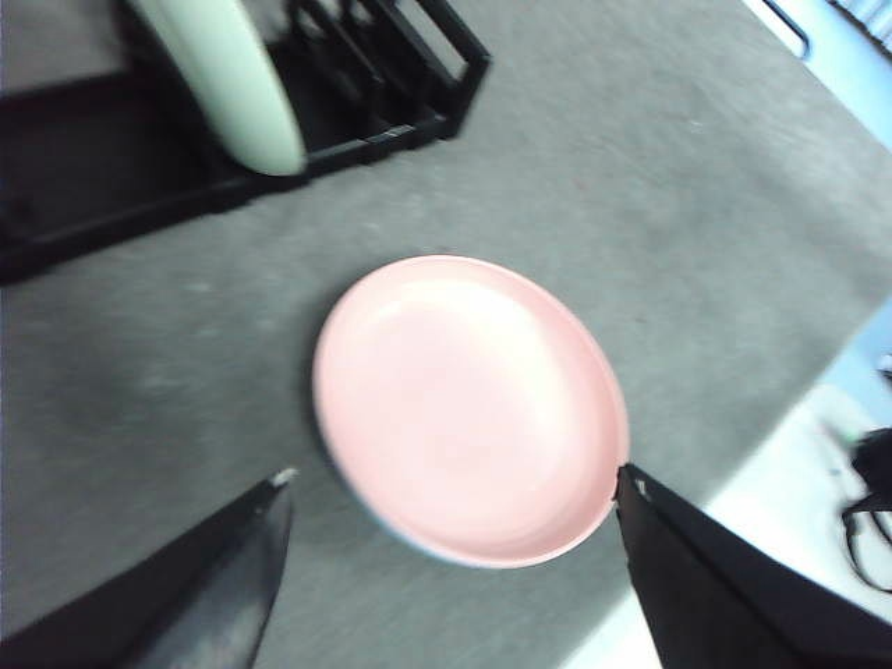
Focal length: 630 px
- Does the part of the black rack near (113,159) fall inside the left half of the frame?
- Yes.
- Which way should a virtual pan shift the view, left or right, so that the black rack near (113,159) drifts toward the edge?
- Right.
